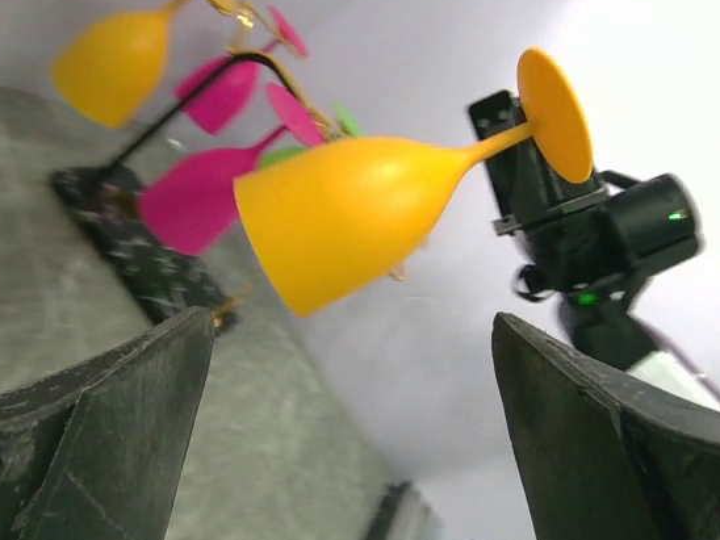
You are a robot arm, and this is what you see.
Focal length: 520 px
Less than 160 centimetres from the camera: is that where point (682, 72) is? True or false?

true

For this image, is point (24, 183) less than 100 centimetres away from the camera? True or false?

true

whats closer to the camera point (193, 15) or point (481, 436)

Point (193, 15) is closer to the camera.

what is distance of point (436, 75) to the camera

About 80.8 centimetres from the camera.

How far off is point (509, 275) from whoever took this picture?

It's 79.9 centimetres away.

Estimate how far from the lens point (460, 88) is.

Approximately 80.2 centimetres.

